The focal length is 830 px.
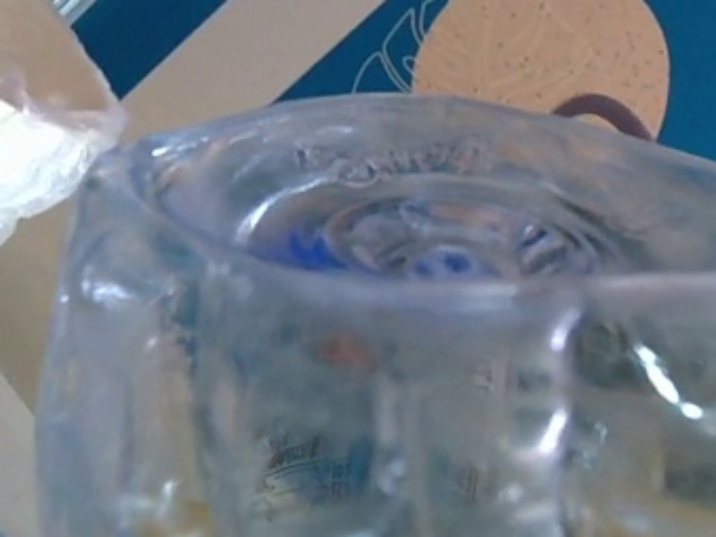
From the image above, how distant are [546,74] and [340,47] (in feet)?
0.663

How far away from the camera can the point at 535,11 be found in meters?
0.770

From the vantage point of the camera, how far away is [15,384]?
872mm

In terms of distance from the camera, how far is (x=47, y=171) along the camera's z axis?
1.413 feet

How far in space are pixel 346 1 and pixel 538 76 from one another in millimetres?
202

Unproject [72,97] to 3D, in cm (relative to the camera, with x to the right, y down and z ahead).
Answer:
(-19.9, -12.0, 57.9)

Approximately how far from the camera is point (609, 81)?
759 mm

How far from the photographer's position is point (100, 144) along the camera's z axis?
0.460 meters

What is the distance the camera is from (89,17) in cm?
85.4

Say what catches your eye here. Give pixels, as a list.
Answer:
- bottle (466, 422)

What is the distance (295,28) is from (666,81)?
35.9cm

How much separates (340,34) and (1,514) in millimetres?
517

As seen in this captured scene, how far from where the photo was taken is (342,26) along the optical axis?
806 millimetres

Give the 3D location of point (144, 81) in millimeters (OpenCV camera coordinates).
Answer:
(-218, -192, 844)

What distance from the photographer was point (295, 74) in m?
0.816
